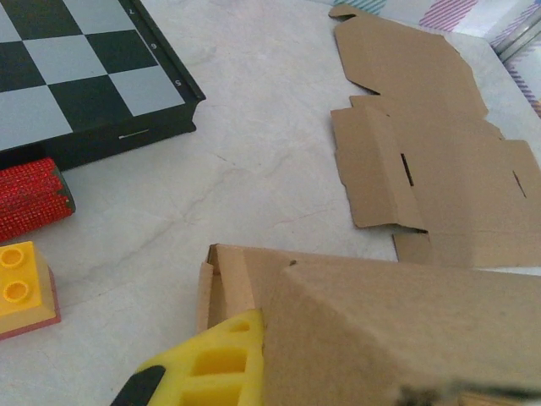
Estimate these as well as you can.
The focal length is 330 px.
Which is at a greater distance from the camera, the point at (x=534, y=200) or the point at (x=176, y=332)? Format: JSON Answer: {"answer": "point at (x=534, y=200)"}
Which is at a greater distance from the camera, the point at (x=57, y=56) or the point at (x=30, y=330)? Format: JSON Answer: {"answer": "point at (x=57, y=56)"}
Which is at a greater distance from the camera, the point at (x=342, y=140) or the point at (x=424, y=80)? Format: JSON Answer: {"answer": "point at (x=424, y=80)"}
